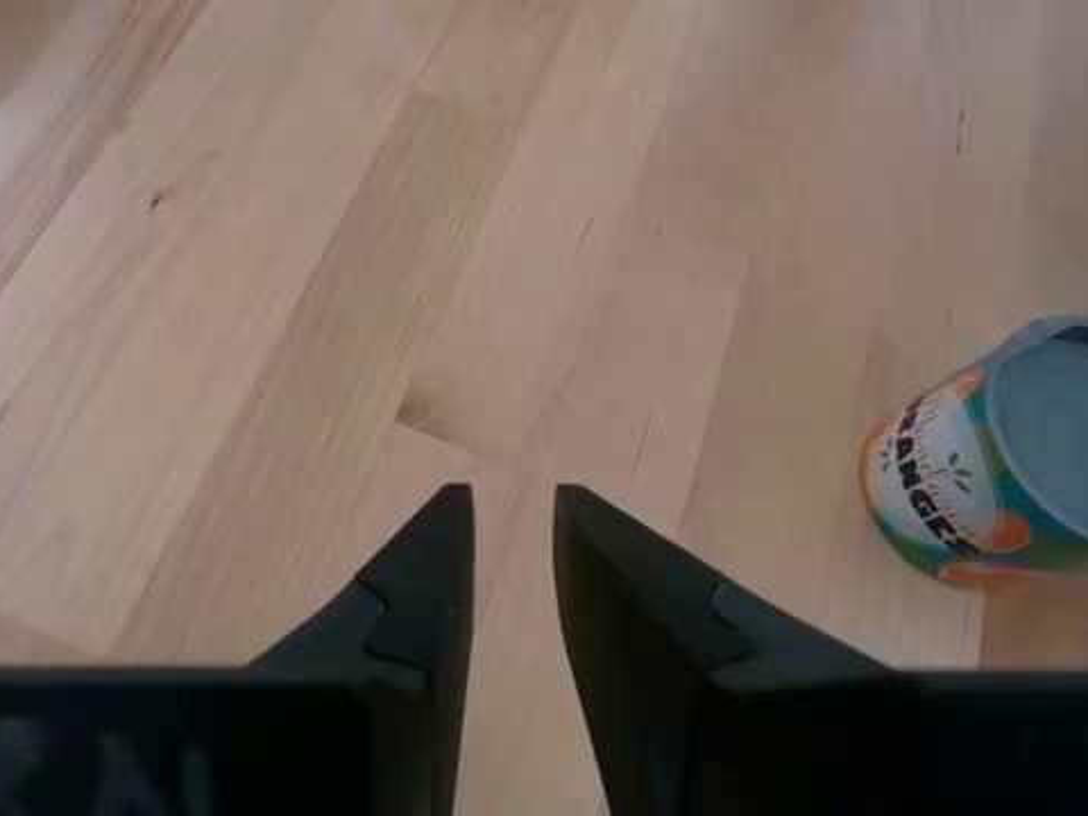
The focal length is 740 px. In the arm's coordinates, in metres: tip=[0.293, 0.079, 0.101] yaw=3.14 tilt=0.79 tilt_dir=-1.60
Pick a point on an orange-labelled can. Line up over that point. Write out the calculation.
Orange-labelled can: at (1018, 454)
Where the gripper would land: (472, 639)
Offset right in the picture: about 0.137 m
Offset up in the picture: about 0.039 m
Picture right, in the arm's axes = (cos(yaw), sin(yaw)) = (cos(3.14), sin(3.14)) = (-1.000, 0.002)
Picture up, in the arm's axes = (-sin(yaw), cos(yaw)) = (-0.002, -1.000)
Move = offset right * picture right + offset up * picture up = 0.137 * (-1.000, 0.002) + 0.039 * (-0.002, -1.000) = (-0.137, -0.039) m
New position = tip + move = (0.293, 0.079) + (-0.137, -0.039) = (0.156, 0.040) m
Length of the move = sqrt((-0.137)^2 + (-0.039)^2) = 0.142 m
Lined up already (within 0.02 m)? 0.142 >= 0.02, so no
